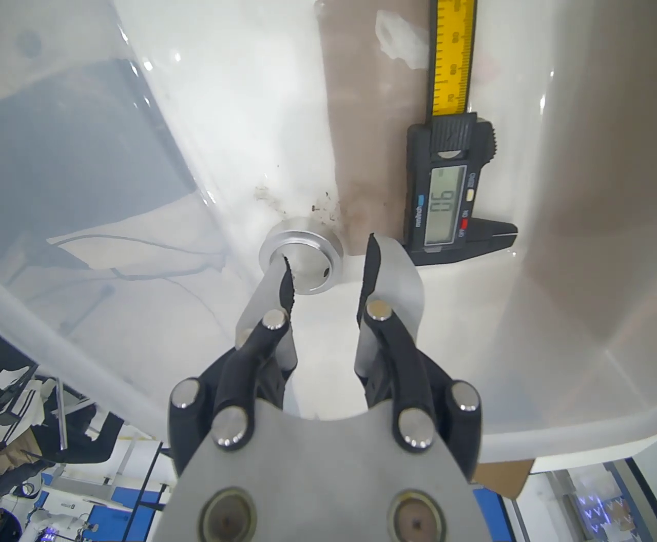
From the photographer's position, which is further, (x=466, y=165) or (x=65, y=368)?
(x=466, y=165)

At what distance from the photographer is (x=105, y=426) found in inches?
63.77

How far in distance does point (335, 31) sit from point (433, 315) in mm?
177

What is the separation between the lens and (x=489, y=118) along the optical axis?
0.10m

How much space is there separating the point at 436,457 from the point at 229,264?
0.14 meters

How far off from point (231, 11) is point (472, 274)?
182mm

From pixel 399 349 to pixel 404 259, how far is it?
0.131ft

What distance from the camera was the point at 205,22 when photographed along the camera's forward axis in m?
0.09

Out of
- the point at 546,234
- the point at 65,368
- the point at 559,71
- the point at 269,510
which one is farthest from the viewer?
the point at 546,234

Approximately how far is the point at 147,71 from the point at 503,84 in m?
0.15

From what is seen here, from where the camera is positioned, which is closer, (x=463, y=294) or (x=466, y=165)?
(x=466, y=165)

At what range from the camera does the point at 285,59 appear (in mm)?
96

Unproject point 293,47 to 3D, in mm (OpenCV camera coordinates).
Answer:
(-13, -85, 93)

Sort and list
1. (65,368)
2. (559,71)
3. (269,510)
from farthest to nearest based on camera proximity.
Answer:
(559,71), (65,368), (269,510)

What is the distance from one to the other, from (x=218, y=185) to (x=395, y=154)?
0.303 feet

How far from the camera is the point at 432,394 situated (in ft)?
0.23

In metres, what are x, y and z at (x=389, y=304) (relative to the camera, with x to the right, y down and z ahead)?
(0.023, 0.016, 0.092)

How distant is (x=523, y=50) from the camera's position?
8.7 centimetres

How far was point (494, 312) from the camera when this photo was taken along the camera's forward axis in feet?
0.58

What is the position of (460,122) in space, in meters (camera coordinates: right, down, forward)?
(0.050, -0.053, 0.090)

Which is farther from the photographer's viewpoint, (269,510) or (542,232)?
(542,232)

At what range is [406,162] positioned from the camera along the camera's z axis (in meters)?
0.12

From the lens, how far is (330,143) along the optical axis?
11.4 cm
